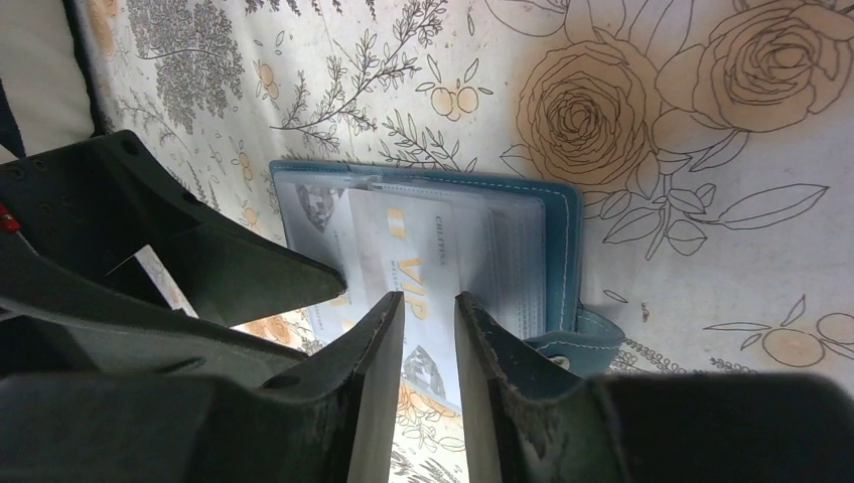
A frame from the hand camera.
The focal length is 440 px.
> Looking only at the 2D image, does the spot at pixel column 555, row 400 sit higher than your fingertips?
No.
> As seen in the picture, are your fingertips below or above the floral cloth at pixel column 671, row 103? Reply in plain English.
In the picture, the fingertips are below the floral cloth at pixel column 671, row 103.
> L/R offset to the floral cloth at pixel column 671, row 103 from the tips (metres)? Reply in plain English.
The sideways correction needed to align the end effector with the floral cloth at pixel column 671, row 103 is 0.058 m to the right.
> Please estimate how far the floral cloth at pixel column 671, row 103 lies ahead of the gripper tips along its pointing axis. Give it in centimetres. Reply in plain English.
The along-axis distance from the fingertips to the floral cloth at pixel column 671, row 103 works out to 1.1 cm.
